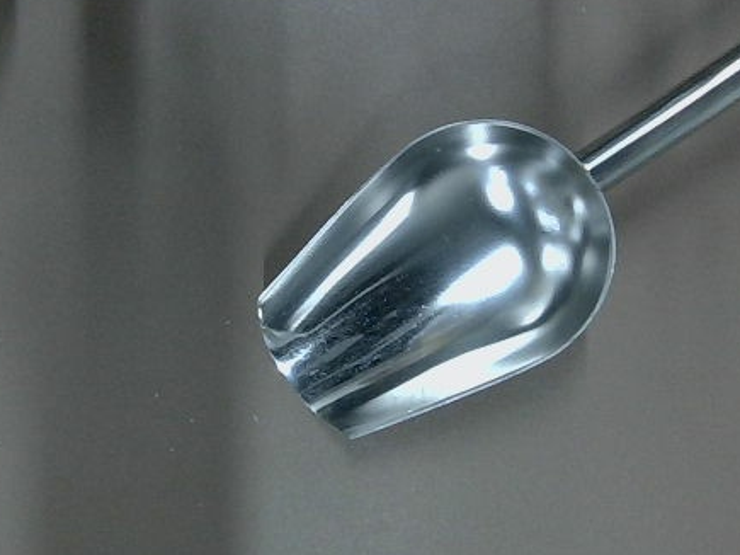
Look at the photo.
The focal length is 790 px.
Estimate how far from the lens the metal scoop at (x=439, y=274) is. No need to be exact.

32 centimetres

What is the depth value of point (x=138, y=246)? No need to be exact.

34 centimetres

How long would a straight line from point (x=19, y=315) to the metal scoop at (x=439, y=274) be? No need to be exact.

18 centimetres

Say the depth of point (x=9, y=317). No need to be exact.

34 centimetres

